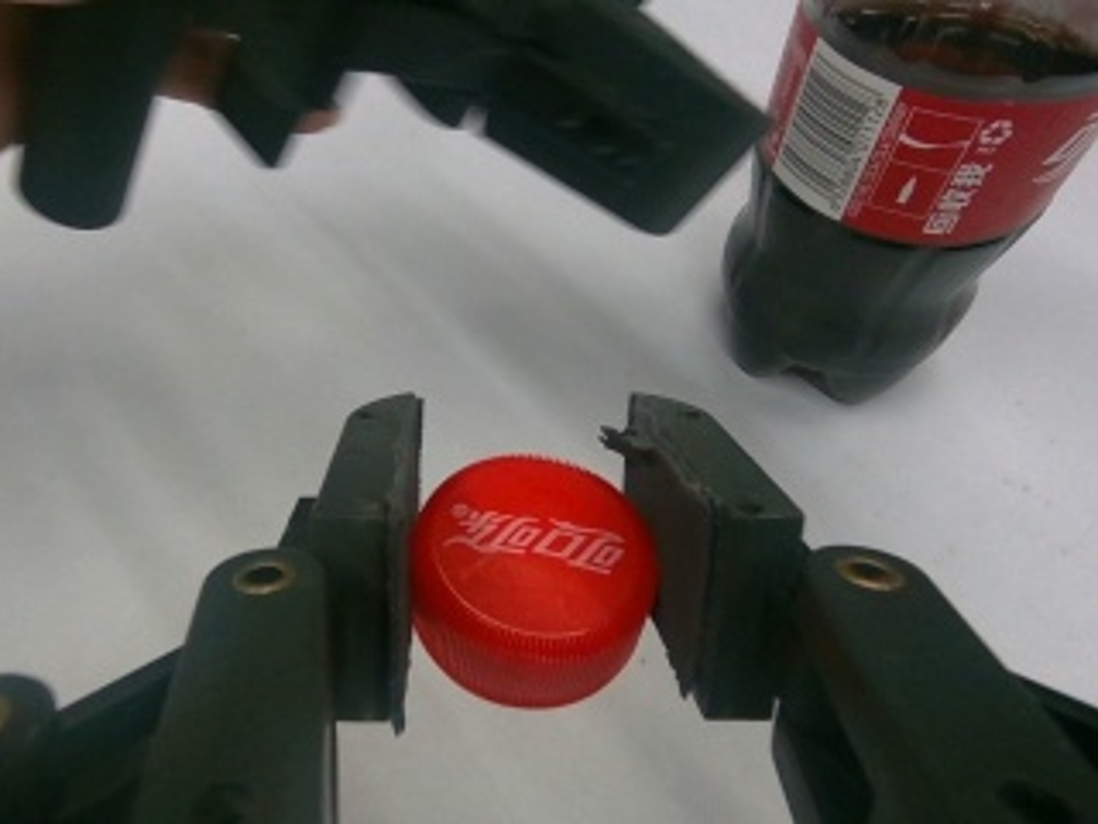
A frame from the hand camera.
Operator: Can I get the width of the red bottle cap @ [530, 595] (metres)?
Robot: 0.025 m
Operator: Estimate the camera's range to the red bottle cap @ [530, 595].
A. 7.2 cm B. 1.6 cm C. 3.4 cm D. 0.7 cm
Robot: A
